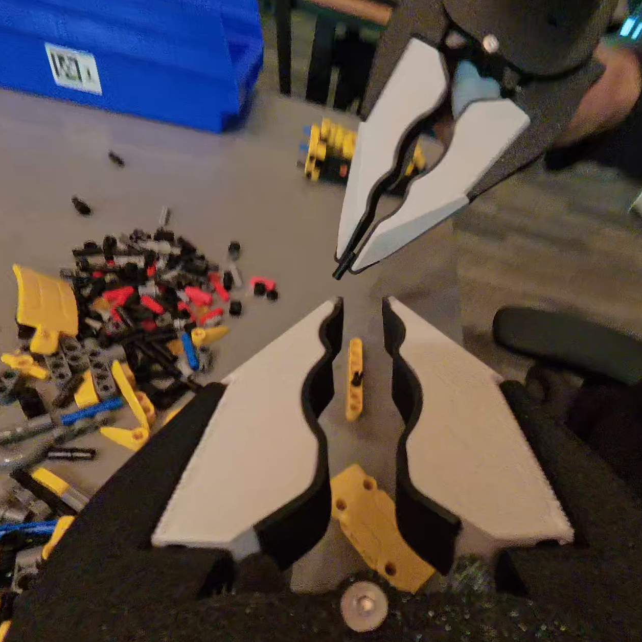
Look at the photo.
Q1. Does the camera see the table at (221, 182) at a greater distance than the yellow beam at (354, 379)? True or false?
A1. True.

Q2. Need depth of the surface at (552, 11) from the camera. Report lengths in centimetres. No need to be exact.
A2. 17 cm.

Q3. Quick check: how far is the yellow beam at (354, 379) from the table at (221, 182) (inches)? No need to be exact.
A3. 10 in.

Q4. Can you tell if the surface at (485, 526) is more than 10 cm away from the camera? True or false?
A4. False.

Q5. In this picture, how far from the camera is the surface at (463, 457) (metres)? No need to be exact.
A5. 0.07 m.

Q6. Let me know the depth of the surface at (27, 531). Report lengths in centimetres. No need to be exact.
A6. 16 cm.

